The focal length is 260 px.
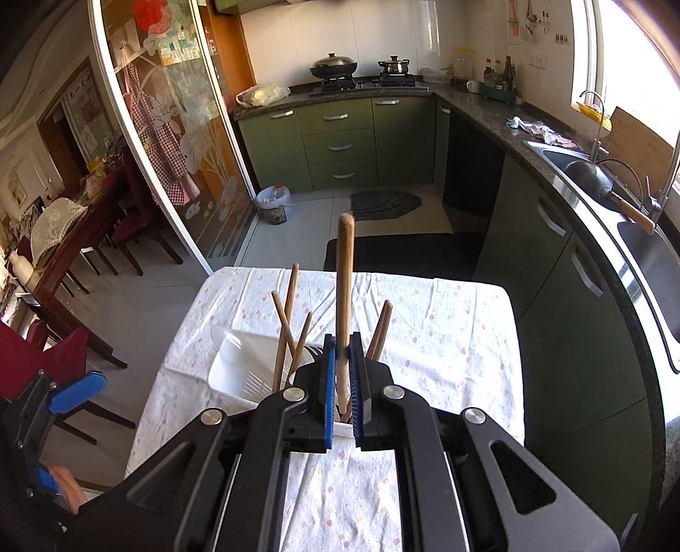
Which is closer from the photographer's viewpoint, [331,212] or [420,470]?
[420,470]

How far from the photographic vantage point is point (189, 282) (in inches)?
61.41

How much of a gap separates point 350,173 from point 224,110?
0.970 metres

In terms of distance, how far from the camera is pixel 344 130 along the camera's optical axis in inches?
57.86

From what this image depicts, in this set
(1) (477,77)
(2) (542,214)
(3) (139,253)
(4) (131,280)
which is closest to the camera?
(2) (542,214)

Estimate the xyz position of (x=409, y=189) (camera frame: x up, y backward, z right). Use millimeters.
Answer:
(686, -1844, 542)

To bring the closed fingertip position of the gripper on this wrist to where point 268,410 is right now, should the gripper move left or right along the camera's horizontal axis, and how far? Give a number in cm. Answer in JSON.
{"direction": "left", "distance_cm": 2.2}

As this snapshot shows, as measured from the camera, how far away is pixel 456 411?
285 millimetres

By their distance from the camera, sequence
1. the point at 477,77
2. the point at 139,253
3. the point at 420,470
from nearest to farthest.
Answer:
1. the point at 420,470
2. the point at 477,77
3. the point at 139,253

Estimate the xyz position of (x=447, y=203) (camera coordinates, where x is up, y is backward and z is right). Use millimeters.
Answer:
(470, -1457, 670)

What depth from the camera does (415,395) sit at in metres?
0.077

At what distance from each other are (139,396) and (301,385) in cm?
161.5

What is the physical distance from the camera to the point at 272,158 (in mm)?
1632

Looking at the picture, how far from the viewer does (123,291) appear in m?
1.653

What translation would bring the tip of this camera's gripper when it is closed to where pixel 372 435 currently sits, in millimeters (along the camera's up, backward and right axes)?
(-10, 61, 9)

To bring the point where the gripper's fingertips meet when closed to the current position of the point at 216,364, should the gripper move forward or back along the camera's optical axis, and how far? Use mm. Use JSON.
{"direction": "forward", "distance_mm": 80}

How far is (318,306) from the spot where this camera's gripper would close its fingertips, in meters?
0.301

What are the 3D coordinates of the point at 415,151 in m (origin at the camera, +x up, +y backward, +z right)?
(0.864, -1.548, 0.520)

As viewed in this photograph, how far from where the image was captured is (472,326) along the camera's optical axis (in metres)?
0.361

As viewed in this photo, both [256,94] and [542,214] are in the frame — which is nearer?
[542,214]

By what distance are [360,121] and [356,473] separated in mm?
1688

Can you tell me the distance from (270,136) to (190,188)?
710 mm

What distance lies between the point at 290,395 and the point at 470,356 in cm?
33.2

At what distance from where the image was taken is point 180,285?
1557 mm

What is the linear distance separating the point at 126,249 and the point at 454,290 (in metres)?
2.172

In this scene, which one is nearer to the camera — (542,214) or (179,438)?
(179,438)

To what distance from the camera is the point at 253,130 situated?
145.1 centimetres
